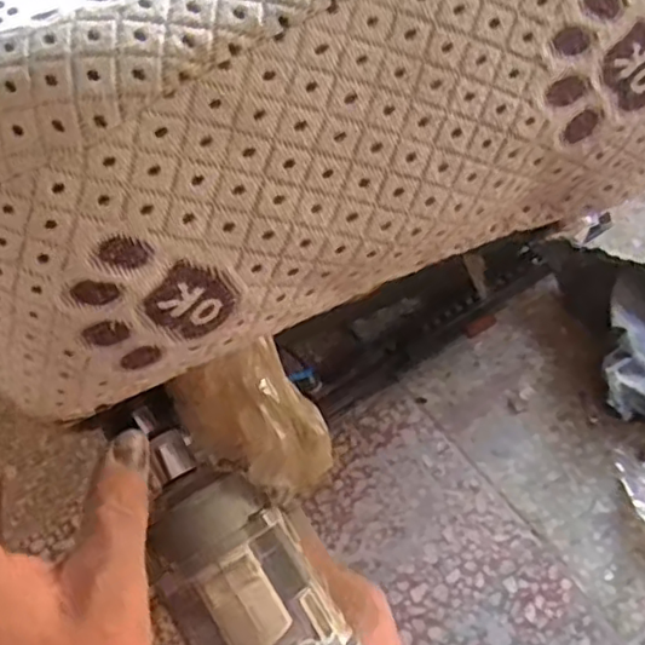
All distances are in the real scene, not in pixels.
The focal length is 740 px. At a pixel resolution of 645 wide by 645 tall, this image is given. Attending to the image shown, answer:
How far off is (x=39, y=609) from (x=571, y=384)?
54.0 cm

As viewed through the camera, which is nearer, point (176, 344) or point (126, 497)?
point (176, 344)

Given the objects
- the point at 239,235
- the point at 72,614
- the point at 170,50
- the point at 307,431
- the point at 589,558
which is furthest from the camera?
the point at 589,558

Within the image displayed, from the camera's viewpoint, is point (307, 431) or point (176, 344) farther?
point (307, 431)

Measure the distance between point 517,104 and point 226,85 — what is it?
0.323ft

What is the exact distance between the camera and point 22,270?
0.237 m

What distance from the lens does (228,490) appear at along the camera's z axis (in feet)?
1.109

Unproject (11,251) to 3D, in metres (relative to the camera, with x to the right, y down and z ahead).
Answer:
(-0.095, -0.022, 0.234)

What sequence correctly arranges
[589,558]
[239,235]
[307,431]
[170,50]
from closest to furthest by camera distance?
[170,50]
[239,235]
[307,431]
[589,558]

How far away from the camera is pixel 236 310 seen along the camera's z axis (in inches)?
10.07

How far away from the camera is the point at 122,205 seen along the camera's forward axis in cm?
23.0

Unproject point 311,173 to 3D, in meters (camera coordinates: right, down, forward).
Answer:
(-0.003, -0.048, 0.240)

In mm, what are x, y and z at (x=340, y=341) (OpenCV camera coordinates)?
(18, 19, 730)

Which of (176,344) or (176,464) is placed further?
(176,464)

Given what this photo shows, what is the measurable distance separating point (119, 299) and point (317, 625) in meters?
0.169

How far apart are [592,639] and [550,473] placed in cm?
14.0

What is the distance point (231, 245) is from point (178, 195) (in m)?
0.023

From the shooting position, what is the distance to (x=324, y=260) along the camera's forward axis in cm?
25.6

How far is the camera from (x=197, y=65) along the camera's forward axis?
0.220 m

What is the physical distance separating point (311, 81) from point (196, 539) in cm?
19.7

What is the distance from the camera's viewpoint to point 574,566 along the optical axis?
24.83 inches

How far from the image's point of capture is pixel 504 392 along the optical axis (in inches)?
27.30

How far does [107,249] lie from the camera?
234mm
